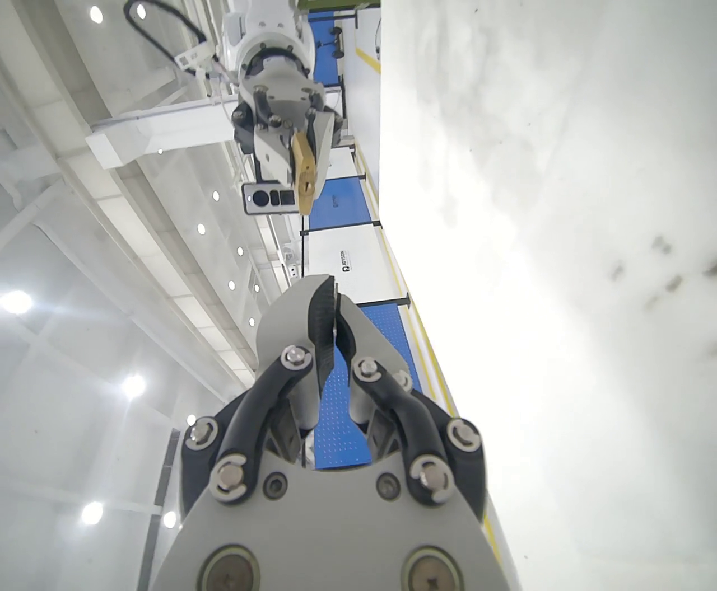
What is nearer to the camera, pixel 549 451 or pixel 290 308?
pixel 290 308

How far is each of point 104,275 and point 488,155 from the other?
14.324 feet

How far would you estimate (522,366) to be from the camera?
22.3cm

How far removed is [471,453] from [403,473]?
0.066ft

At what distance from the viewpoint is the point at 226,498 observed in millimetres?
54

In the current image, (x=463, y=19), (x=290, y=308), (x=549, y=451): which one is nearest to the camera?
(x=290, y=308)

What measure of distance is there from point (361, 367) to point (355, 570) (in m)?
0.050

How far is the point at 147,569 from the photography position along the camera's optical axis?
318.9cm

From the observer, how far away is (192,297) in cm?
430.2

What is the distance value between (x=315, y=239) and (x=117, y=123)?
270.4cm

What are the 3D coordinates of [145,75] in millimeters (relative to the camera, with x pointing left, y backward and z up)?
(2743, -3506, 3169)

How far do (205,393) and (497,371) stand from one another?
5.465 m

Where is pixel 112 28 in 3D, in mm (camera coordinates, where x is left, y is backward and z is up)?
(2880, -2940, 3448)

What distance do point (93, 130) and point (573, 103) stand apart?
4404 millimetres

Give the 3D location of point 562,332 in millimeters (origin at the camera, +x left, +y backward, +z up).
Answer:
(-154, -178, -23)

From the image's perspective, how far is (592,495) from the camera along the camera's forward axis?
0.157 meters

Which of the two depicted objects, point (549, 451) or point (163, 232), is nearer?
point (549, 451)

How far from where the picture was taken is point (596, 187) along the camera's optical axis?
0.141 meters

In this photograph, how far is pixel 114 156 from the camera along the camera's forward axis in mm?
2848

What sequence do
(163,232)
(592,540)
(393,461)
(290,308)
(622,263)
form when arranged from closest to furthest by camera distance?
1. (393,461)
2. (290,308)
3. (622,263)
4. (592,540)
5. (163,232)

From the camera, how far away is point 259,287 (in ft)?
19.850

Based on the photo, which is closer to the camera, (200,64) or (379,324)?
(200,64)

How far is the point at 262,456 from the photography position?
2.56 inches
